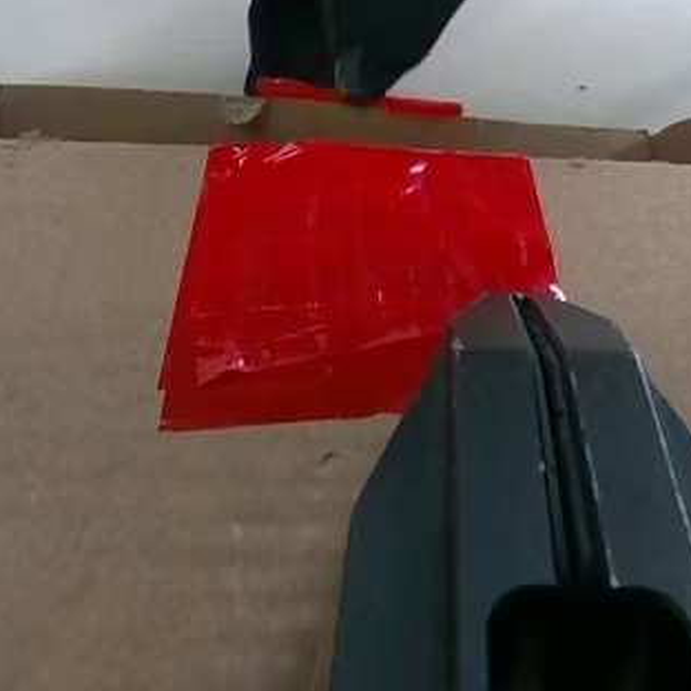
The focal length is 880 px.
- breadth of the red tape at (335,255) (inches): 2
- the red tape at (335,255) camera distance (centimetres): 11
